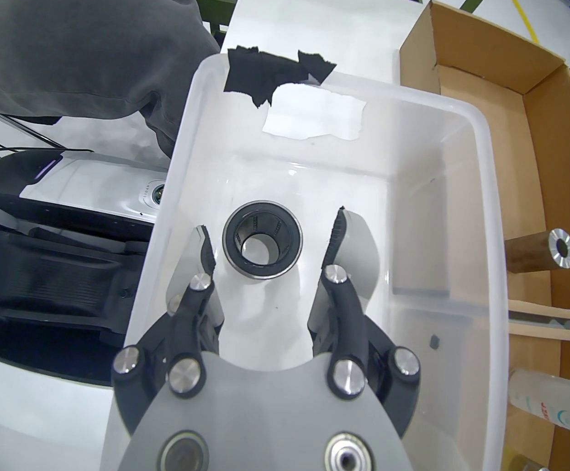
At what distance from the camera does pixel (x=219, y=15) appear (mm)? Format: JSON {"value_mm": 451}
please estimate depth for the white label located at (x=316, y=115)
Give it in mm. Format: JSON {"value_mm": 163}
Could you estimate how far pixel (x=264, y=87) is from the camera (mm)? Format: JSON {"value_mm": 142}
